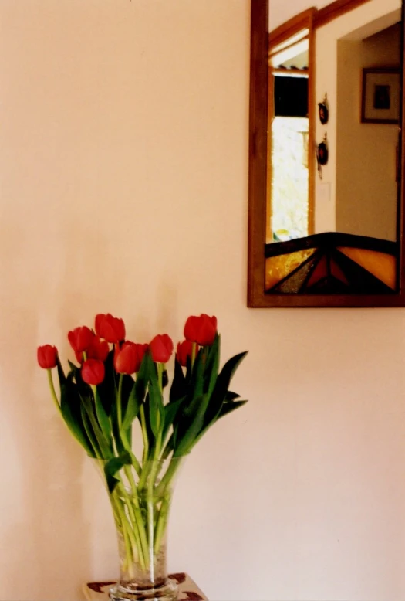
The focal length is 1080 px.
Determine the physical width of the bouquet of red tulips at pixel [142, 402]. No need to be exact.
0.3 m
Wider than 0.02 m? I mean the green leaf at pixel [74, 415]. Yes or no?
Yes
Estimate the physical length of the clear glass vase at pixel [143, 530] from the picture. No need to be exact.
0.2 m
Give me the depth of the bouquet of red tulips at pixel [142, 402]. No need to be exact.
1.8 m
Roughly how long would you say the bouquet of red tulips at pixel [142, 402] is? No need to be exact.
0.4 m
